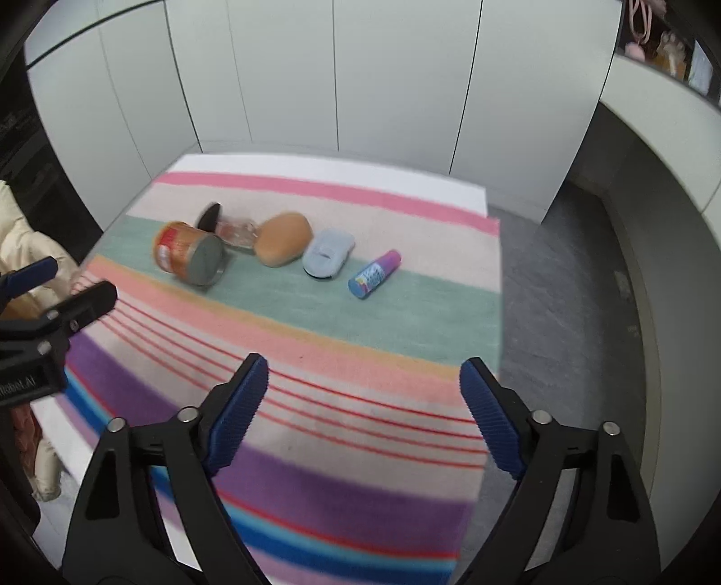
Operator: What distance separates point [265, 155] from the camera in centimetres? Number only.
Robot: 39.4
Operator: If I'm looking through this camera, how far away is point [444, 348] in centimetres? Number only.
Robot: 22.3
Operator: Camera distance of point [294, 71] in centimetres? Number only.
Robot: 81.4
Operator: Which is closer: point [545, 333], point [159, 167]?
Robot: point [545, 333]
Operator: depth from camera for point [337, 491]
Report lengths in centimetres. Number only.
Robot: 15.8
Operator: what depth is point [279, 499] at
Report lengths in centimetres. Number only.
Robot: 15.1
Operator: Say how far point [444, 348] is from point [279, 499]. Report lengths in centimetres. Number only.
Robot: 18.2
